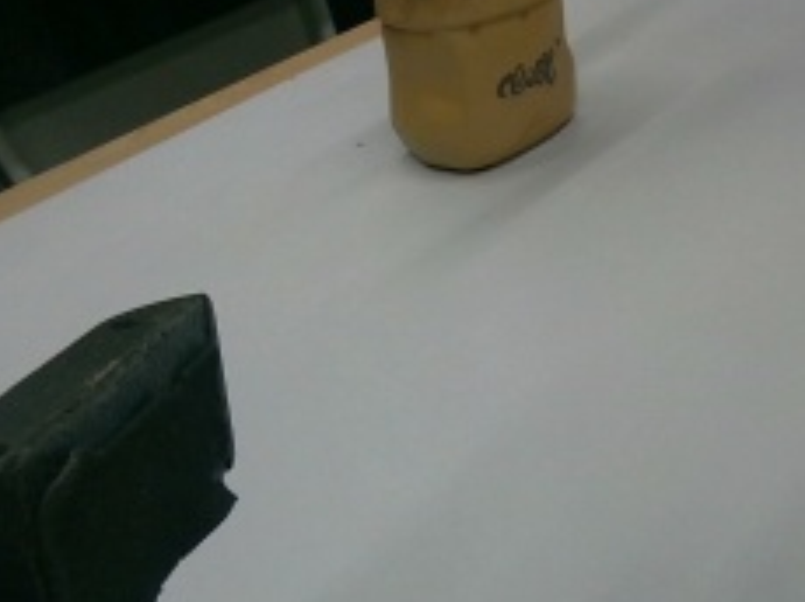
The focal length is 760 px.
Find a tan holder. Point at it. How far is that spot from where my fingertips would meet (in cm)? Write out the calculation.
Where the fingertips would meet: pixel (578, 377), depth ≈ 11.2 cm
Tan holder: pixel (477, 64), depth ≈ 29.9 cm
Forward = object depth - fingertip depth = 29.9 - 11.2 = 18.7 cm
Right of the fingertips ≈ -2.3 cm
Down from the fingertips ≈ -12.0 cm
Total distance = √(forward² + right² + down²) = √(18.7² + (-2.3)² + (-12.0)²) = 22.3 cm
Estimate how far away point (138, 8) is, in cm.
160.7
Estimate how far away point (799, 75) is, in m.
0.348
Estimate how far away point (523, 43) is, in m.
0.304
